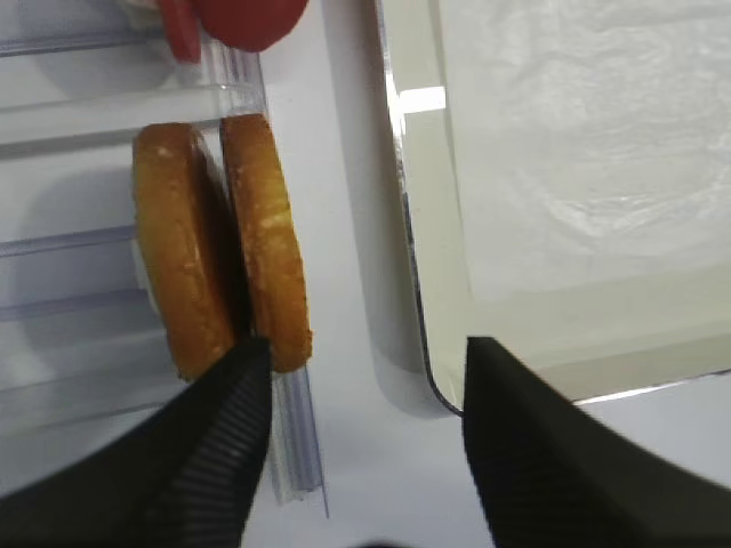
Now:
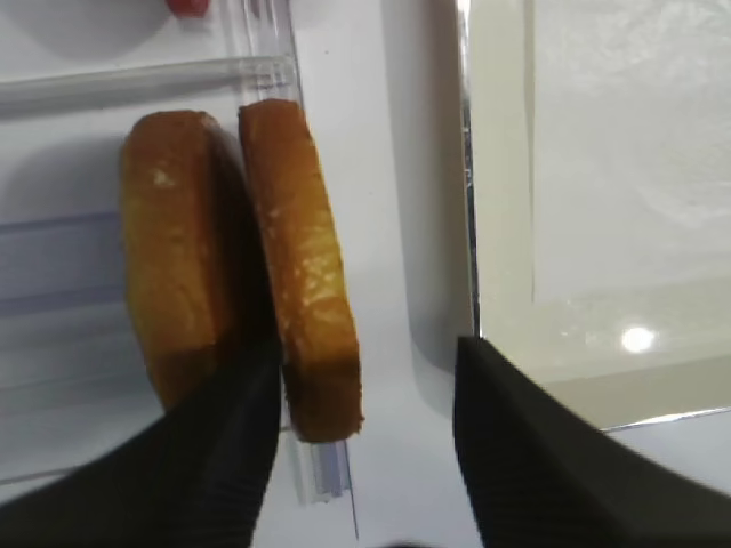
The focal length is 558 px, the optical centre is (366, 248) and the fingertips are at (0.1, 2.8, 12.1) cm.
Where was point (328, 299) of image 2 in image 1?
[278, 228]
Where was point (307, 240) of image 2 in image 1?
[265, 187]
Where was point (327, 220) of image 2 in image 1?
[279, 176]
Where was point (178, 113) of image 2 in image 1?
[175, 123]
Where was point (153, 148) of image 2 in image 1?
[158, 134]
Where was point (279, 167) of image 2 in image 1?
[246, 141]
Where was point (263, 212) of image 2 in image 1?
[234, 172]
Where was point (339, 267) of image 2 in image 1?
[288, 208]
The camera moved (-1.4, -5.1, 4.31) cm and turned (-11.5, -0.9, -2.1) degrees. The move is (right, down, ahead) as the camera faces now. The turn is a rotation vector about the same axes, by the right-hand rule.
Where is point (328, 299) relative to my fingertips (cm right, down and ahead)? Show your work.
Same point in image 1: (278, 228)
Lens distortion: small
With the camera's turn undone = (278, 228) rotated by (11.5, 0.9, 2.1) degrees = (288, 111)
Parallax in y = 111 − 299 = -188 px
Pixels from centre = 111 − 248 = -137 px
Depth = (focal length × move down − pixels from centre × move ahead) / parallax = (558 × (-5.1) − (-137) × 4.31) / (-188) = (-2845.8 − (-590.47)) / (-188) = -2255.33 / (-188) = 12.0 cm
Right of the camera = (x − centre x) × depth / focal length = (328 − 366) × 12.0 / 558 = -0.8 cm
Down from the camera = (y − centre y) × depth / focal length = (299 − 248) × 12.0 / 558 = 1.1 cm
Offset = (right, down, depth) − fingertips = (-0.8, 1.1, 12.0) − (0.1, 2.8, 12.1) = (-0.9, -1.7, -0.1) cm
Between the fingers? maybe
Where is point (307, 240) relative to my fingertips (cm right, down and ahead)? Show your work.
Same point in image 1: (265, 187)
Lens distortion: small
With the camera's turn undone = (265, 187) rotated by (11.5, 0.9, 2.1) degrees = (274, 66)
Parallax in y = 66 − 240 = -174 px
Pixels from centre = 66 − 248 = -182 px
Depth = (focal length × move down − pixels from centre × move ahead) / parallax = (558 × (-5.1) − (-182) × 4.31) / (-174) = (-2845.8 − (-784.42)) / (-174) = -2061.38 / (-174) = 11.8 cm
Right of the camera = (x − centre x) × depth / focal length = (307 − 366) × 11.8 / 558 = -1.2 cm
Down from the camera = (y − centre y) × depth / focal length = (240 − 248) × 11.8 / 558 = -0.2 cm
Offset = (right, down, depth) − fingertips = (-1.2, -0.2, 11.8) − (0.1, 2.8, 12.1) = (-1.3, -3.0, -0.3) cm
Between the fingers? no
